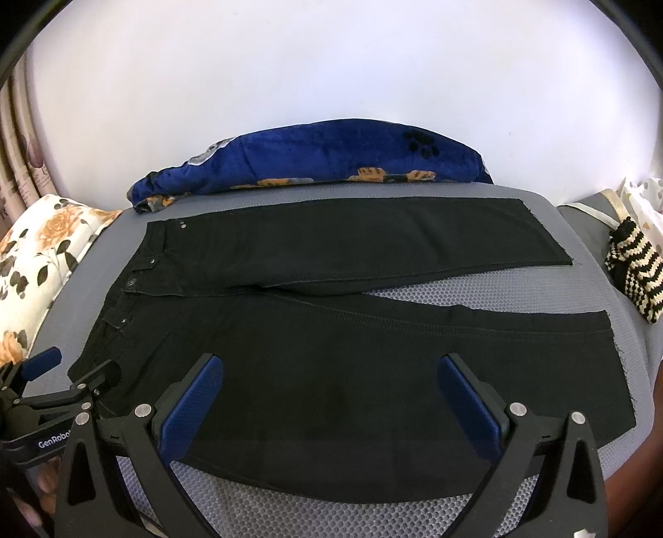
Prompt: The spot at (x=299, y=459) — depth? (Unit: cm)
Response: 17.5 cm.

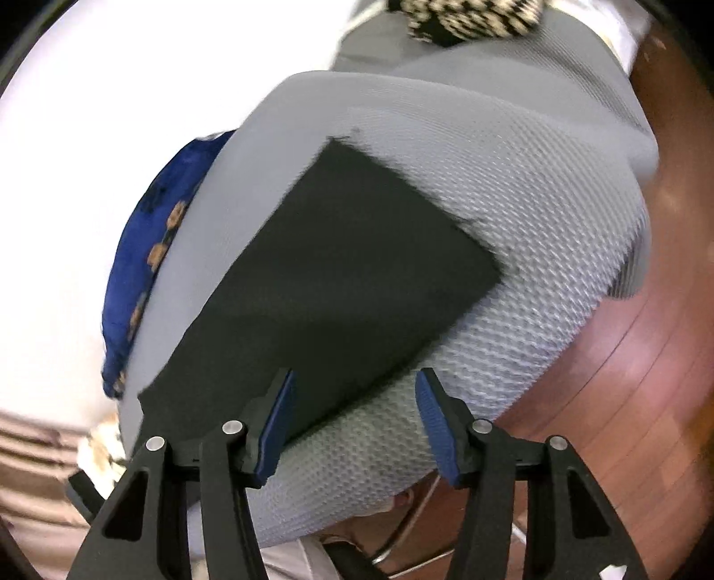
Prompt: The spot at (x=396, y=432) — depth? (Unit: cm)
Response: 12.6 cm.

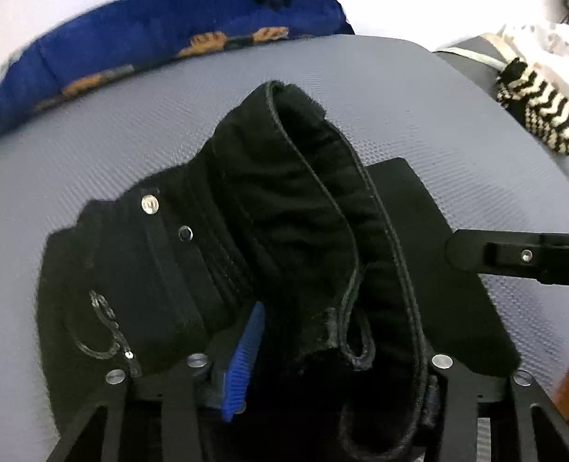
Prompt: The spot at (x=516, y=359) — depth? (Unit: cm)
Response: 14.1 cm.

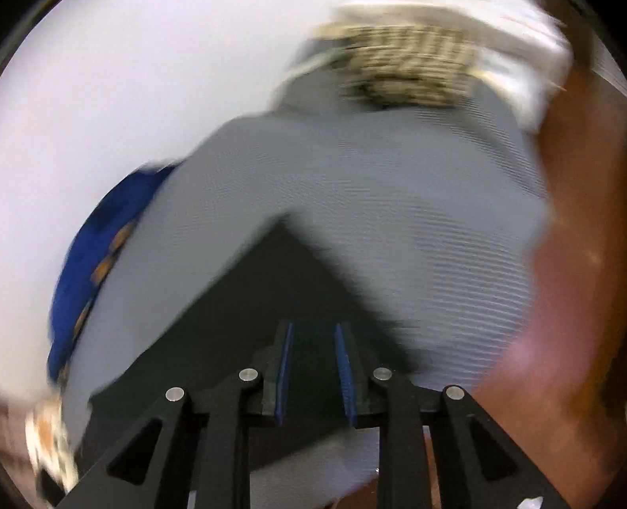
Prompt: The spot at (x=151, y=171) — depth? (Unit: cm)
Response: 42.2 cm.

